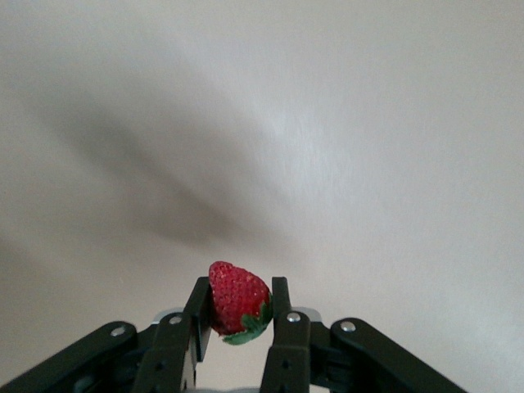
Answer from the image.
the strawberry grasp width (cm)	2.4
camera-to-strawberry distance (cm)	13.0
